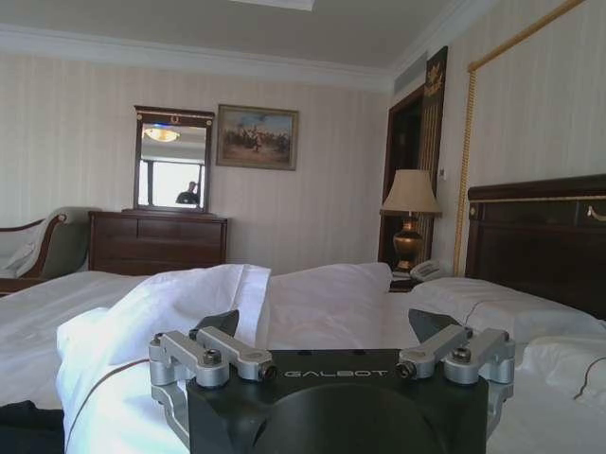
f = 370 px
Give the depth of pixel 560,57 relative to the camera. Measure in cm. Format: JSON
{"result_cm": 162.2}
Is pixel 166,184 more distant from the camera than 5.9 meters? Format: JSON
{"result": false}
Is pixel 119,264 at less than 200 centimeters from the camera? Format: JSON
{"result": false}
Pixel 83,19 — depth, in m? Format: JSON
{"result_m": 2.983}
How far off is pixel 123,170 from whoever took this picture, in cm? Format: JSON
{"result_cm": 343.6}
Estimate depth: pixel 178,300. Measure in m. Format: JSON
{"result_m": 0.474}
